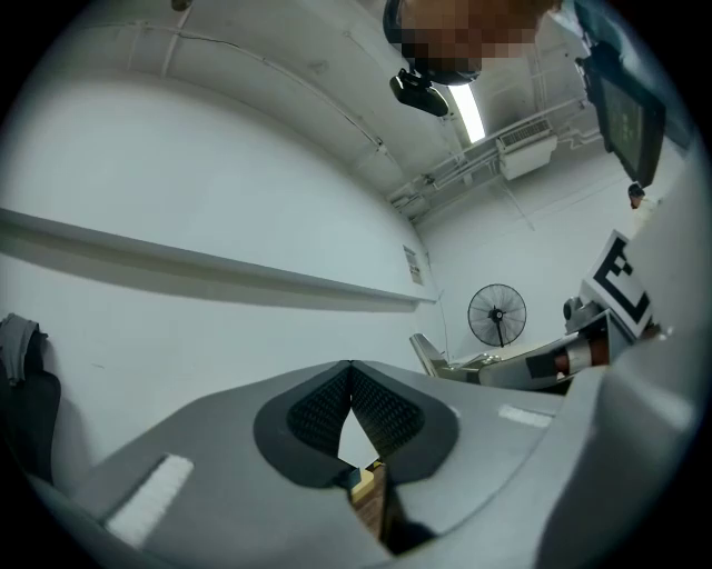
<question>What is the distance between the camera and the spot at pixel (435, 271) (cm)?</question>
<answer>275.7</answer>
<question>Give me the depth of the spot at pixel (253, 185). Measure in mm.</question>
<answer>853</answer>
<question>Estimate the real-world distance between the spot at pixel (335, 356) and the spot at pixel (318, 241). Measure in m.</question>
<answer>0.804</answer>
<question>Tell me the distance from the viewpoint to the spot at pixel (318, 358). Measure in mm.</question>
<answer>1012</answer>
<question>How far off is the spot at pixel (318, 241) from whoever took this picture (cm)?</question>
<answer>111.6</answer>
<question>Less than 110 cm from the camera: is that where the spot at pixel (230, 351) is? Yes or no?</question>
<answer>yes</answer>
